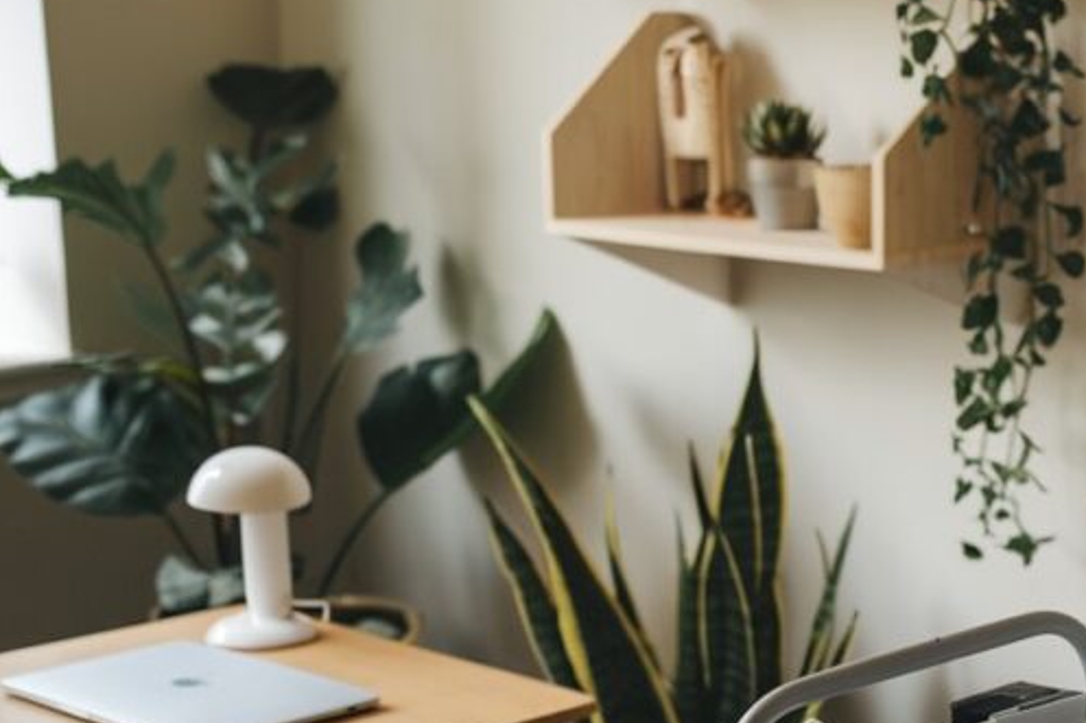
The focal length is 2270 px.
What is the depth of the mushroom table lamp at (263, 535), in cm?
271.7
